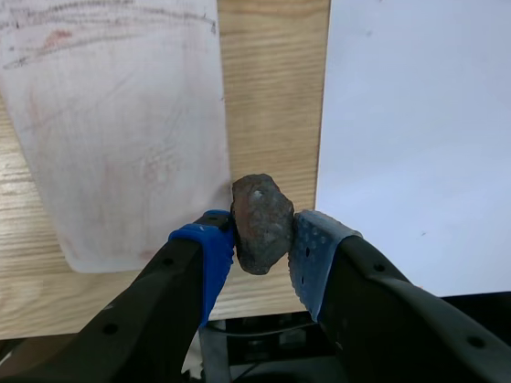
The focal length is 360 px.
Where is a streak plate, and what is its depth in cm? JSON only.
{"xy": [119, 123], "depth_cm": 10.8}
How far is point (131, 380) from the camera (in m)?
0.073
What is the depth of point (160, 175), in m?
0.118
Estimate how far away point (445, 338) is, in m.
0.074
